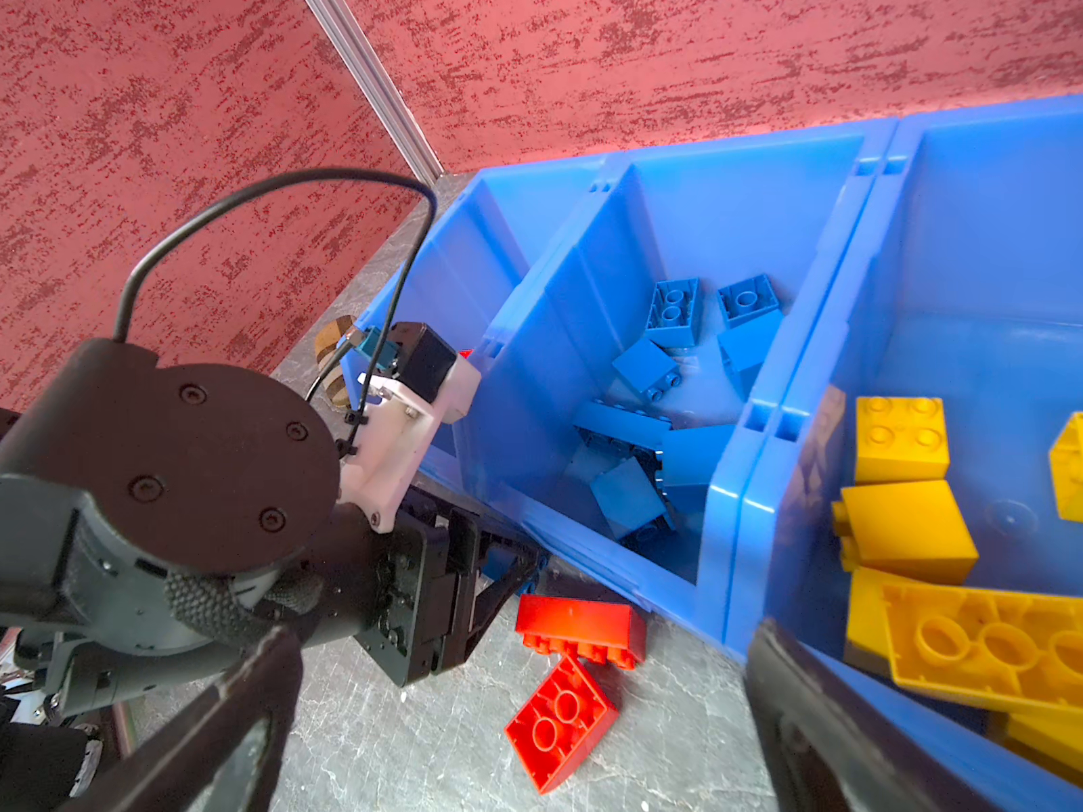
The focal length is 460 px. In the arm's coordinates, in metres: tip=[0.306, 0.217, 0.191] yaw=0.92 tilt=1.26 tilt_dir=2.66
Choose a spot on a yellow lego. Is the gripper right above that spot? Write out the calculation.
Yellow lego: pixel (901, 424)
Where the gripper would land: (693, 770)
Offset right in the picture ≈ 0.130 m
Offset up in the picture ≈ 0.109 m
Picture right, in the arm's axes = (cos(yaw), sin(yaw)) = (cos(0.92), sin(0.92)) = (0.606, 0.796)
Picture up, in the arm's axes = (-sin(yaw), cos(yaw)) = (-0.796, 0.606)
Move = offset right · picture right + offset up · picture up = 0.130 · (0.606, 0.796) + 0.109 · (-0.796, 0.606) = (-0.008, 0.170) m
Target = tip + move = (0.306, 0.217) + (-0.008, 0.170) = (0.298, 0.387) m
Distance to move = √((-0.008)² + 0.170²) = 0.170 m
Lined up (within 0.02 m)? 0.170 ≥ 0.02, so no
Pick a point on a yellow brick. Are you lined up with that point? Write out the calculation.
Yellow brick: pixel (905, 526)
Where the gripper would land: (693, 770)
Offset right in the picture ≈ 0.114 m
Offset up in the picture ≈ 0.069 m
Picture right, in the arm's axes = (cos(yaw), sin(yaw)) = (cos(0.92), sin(0.92)) = (0.606, 0.796)
Picture up, in the arm's axes = (-sin(yaw), cos(yaw)) = (-0.796, 0.606)
Move = offset right · picture right + offset up · picture up = 0.114 · (0.606, 0.796) + 0.069 · (-0.796, 0.606) = (0.014, 0.133) m
Target = tip + move = (0.306, 0.217) + (0.014, 0.133) = (0.320, 0.350) m
Distance to move = √(0.014² + 0.133²) = 0.134 m
Lined up (within 0.02 m)? 0.134 ≥ 0.02, so no
